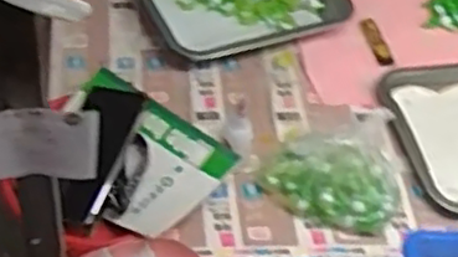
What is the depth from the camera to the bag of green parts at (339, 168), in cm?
83.9
